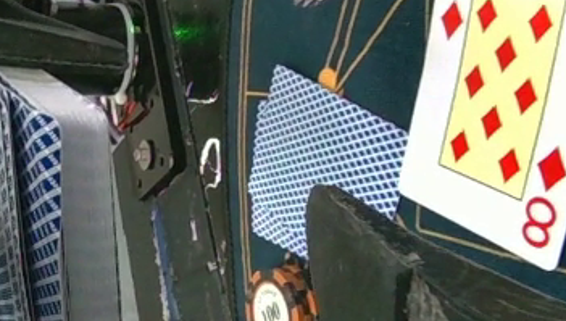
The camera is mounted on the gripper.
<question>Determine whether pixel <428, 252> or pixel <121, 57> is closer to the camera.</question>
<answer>pixel <428, 252></answer>
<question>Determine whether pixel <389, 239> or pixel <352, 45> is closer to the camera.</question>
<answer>pixel <389, 239></answer>
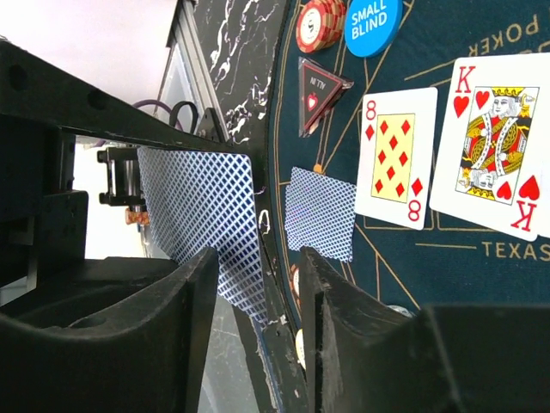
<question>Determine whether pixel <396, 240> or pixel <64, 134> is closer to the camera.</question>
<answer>pixel <64, 134></answer>
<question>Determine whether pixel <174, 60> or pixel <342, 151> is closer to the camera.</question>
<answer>pixel <342, 151></answer>
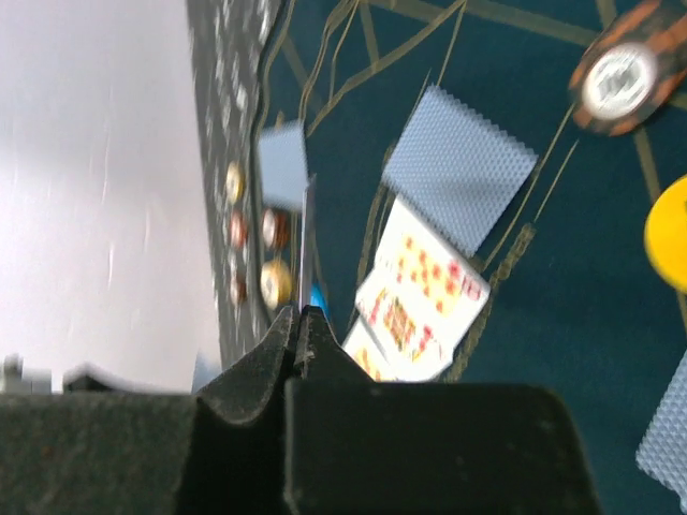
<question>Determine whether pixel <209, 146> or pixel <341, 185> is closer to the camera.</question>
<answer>pixel <341, 185></answer>
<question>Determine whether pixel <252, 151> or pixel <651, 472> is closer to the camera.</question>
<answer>pixel <651, 472></answer>
